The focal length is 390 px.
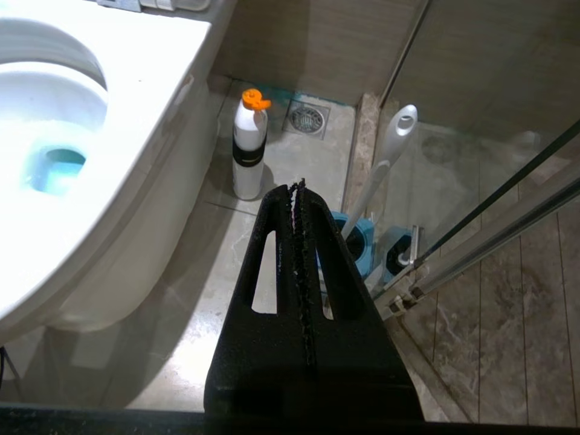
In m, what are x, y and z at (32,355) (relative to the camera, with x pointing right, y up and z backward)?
(-0.456, -0.245, -0.643)

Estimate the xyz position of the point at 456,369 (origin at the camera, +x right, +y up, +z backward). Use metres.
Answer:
(0.291, -0.268, -0.710)

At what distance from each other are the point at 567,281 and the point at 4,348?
3.553 feet

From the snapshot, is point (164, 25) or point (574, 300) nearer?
point (164, 25)

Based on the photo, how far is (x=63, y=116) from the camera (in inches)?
20.77

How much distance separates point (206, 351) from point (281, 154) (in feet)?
1.503

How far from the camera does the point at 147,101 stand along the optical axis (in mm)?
406

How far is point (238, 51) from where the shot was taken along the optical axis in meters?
0.907

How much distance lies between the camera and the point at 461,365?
71.5 centimetres

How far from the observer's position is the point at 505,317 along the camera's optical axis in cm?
77.1

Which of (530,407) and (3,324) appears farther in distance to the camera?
(530,407)

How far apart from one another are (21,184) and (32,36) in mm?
209

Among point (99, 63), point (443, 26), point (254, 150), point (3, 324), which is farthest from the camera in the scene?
point (443, 26)

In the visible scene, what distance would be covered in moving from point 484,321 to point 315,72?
2.104ft

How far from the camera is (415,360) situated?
707mm

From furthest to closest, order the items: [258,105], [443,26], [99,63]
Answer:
[443,26] → [258,105] → [99,63]

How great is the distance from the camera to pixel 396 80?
87.6cm

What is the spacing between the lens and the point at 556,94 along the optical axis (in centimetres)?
84.9

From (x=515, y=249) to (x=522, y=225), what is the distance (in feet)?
2.131

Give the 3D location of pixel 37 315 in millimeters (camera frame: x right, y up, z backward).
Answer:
(-241, -94, -346)

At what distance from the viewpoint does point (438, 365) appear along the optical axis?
2.319ft

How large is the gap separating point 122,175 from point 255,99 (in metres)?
0.310

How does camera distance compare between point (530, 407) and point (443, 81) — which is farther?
point (443, 81)
